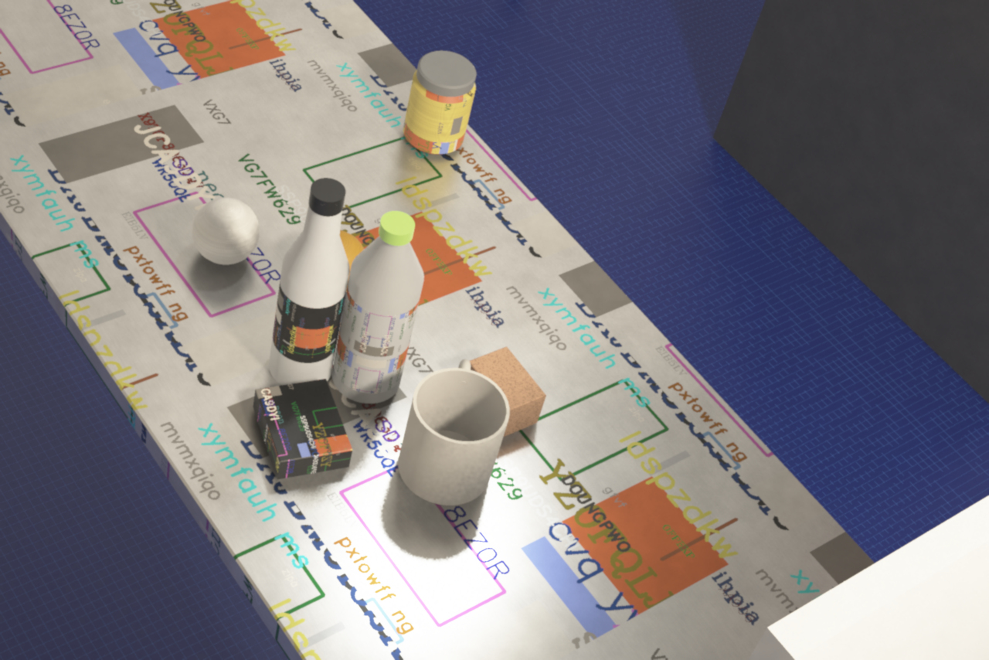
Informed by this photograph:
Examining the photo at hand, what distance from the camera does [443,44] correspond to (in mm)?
3418

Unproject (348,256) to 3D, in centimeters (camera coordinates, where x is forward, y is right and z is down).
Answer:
(154.9, -14.3, -7.2)

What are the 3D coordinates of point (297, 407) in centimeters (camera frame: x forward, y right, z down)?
(144.8, -18.0, 7.1)

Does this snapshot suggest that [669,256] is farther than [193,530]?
Yes

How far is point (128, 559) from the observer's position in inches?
95.04

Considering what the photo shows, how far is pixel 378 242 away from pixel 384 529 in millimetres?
254

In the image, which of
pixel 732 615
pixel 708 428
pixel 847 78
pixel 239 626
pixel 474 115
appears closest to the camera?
pixel 732 615

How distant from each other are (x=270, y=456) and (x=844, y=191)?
1937mm

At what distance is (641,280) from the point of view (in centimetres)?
304.4

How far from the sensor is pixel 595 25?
3570 mm

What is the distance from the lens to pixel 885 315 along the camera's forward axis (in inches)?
122.39

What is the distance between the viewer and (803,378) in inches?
116.14

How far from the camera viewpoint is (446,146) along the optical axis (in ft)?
5.73

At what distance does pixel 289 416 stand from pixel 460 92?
1.462 ft

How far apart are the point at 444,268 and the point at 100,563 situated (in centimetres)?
102.0

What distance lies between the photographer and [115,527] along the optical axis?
2.45 meters

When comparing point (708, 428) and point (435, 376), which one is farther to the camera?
point (708, 428)
